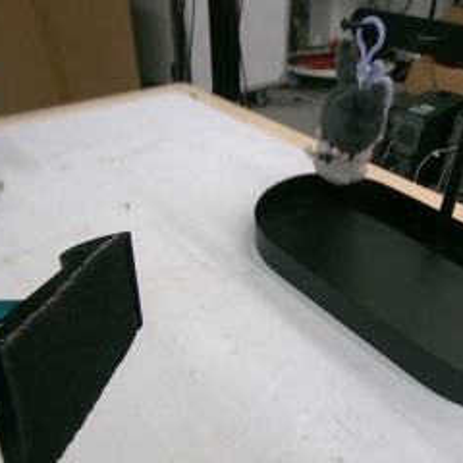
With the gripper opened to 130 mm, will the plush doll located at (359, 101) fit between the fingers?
Yes

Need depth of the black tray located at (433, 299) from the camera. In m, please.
Roughly 0.34 m.

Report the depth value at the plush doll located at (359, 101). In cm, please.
I'd estimate 36 cm.

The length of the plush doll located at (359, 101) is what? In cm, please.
12 cm, roughly.

